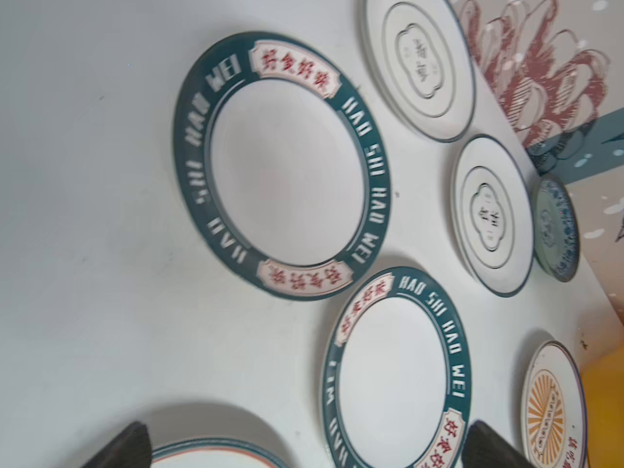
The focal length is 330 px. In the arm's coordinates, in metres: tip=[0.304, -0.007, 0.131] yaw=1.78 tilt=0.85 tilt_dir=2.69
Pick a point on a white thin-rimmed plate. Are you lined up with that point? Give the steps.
White thin-rimmed plate: pixel (492, 210)
Going straight down, the gripper lands at: (183, 374)
Error right in the image ≈ 0.356 m
Error up in the image ≈ 0.144 m
Image right, in the arm's axes = (cos(yaw), sin(yaw)) = (cos(1.78), sin(1.78)) = (-0.208, 0.978)
Image up, in the arm's axes = (-sin(yaw), cos(yaw)) = (-0.978, -0.208)
Move = error right × image right + error up × image up = 0.356 × (-0.208, 0.978) + 0.144 × (-0.978, -0.208) = (-0.215, 0.318) m
New position = tip + move = (0.304, -0.007) + (-0.215, 0.318) = (0.089, 0.311) m
Distance to move = √((-0.215)² + 0.318²) = 0.384 m
Lined up (within 0.02 m)? 0.384 ≥ 0.02, so no
